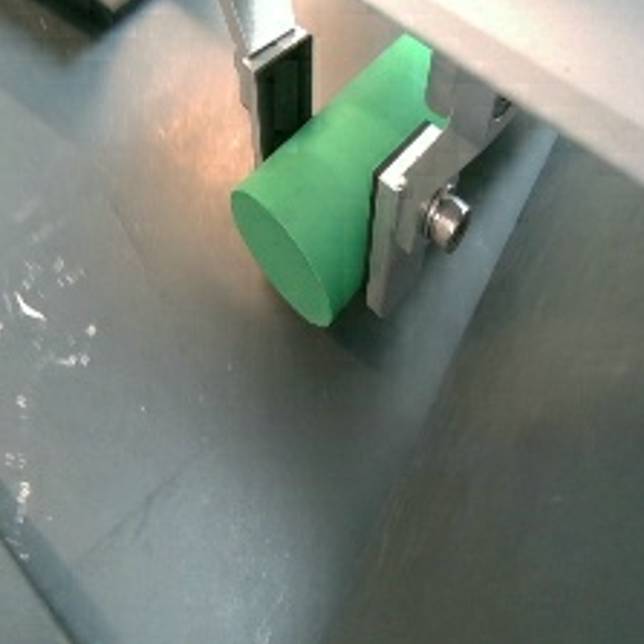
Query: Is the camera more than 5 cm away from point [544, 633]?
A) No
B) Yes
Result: B)
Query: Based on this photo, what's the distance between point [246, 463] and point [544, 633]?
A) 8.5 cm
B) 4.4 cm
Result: A)
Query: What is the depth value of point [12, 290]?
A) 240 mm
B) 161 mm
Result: B)
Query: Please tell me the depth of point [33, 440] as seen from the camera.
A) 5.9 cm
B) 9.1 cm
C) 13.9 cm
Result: C)
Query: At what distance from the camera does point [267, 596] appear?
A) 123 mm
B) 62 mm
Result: A)
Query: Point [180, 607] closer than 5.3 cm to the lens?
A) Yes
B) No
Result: B)
